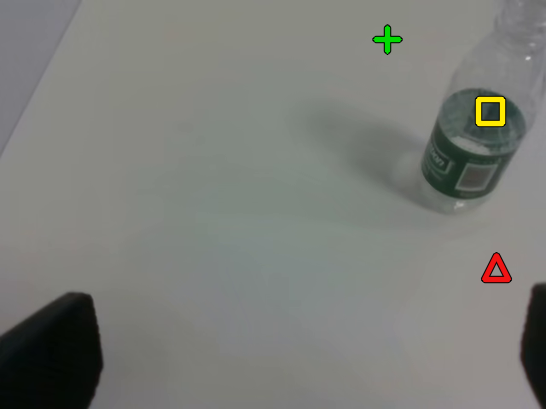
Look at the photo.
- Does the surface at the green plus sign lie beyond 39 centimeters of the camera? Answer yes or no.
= Yes.
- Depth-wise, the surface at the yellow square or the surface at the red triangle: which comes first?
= surface at the yellow square
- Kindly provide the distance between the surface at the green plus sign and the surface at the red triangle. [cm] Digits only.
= 29.2
